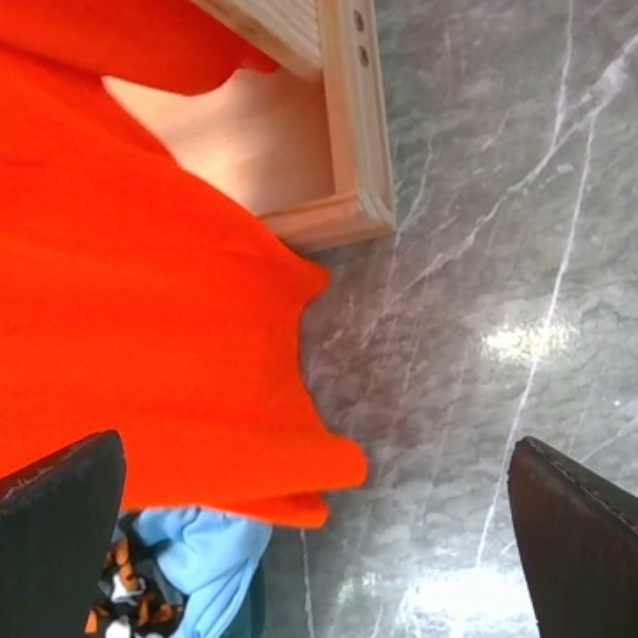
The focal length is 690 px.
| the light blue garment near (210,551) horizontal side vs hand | Left |
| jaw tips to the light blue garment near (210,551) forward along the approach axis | 9 centimeters |
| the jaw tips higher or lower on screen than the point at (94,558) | Higher |
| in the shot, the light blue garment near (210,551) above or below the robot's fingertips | Below |
